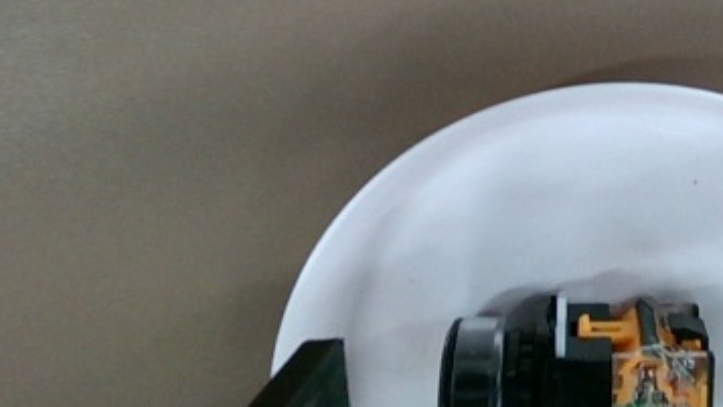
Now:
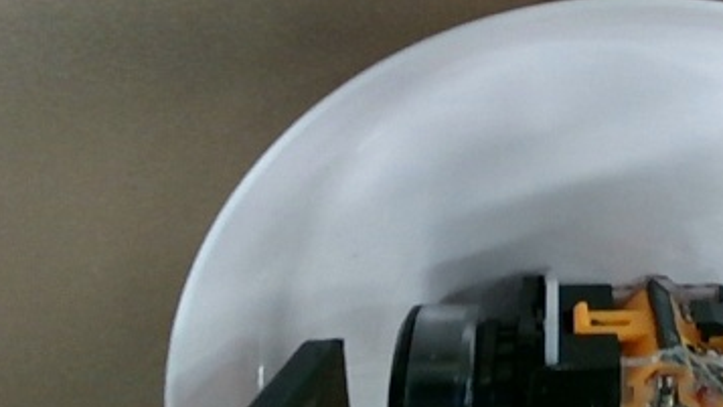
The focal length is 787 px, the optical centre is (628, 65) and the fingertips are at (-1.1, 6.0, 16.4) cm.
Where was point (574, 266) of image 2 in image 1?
[580, 288]
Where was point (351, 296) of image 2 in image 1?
[409, 311]
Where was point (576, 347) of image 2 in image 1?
[579, 346]
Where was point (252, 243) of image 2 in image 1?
[336, 273]
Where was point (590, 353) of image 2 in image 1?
[590, 350]
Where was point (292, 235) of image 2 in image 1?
[365, 266]
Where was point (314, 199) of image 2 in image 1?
[382, 238]
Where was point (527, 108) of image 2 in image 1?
[544, 166]
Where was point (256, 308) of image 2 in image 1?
[338, 322]
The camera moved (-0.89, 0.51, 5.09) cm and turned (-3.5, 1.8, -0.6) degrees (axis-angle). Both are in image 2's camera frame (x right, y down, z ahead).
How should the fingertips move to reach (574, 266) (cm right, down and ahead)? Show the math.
Same point in image 1: (580, 288)
Lens distortion: small
Without the rotation = (580, 288) rotated by (3.5, -1.8, 0.6) degrees = (554, 237)
Shift in y = 237 − 266 = -29 px
Pixels from centre = 237 − 65 = 172 px
Depth = (focal length × move down − pixels from centre × move ahead) ÷ shift = (787 × 0.51 − 172 × 5.09) ÷ (-29) = (401.37 − 875.48) ÷ (-29) = -474.11 ÷ (-29) = 16.3 cm
Right of the camera = (x − centre x) × depth ÷ focal length = (574 − 628) × 16.3 ÷ 787 = -1.1 cm
Down from the camera = (y − centre y) × depth ÷ focal length = (266 − 65) × 16.3 ÷ 787 = 4.2 cm
Offset = (right, down, depth) − fingertips = (-1.1, 4.2, 16.3) − (-1.1, 6.0, 16.4) = (0.0, -1.8, -0.1) cm
Would the fingertips close on that exact spot? no
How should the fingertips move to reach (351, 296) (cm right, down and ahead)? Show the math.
Same point in image 1: (409, 311)
Lens distortion: small
Without the rotation = (409, 311) rotated by (3.5, -1.8, 0.6) degrees = (384, 259)
Shift in y = 259 − 296 = -37 px
Pixels from centre = 259 − 65 = 194 px
Depth = (focal length × move down − pixels from centre × move ahead) ÷ shift = (787 × 0.51 − 194 × 5.09) ÷ (-37) = (401.37 − 987.46) ÷ (-37) = -586.09 ÷ (-37) = 15.8 cm
Right of the camera = (x − centre x) × depth ÷ focal length = (351 − 628) × 15.8 ÷ 787 = -5.6 cm
Down from the camera = (y − centre y) × depth ÷ focal length = (296 − 65) × 15.8 ÷ 787 = 4.6 cm
Offset = (right, down, depth) − fingertips = (-5.6, 4.6, 15.8) − (-1.1, 6.0, 16.4) = (-4.5, -1.4, -0.6) cm
Would the fingertips close on that exact spot? maybe
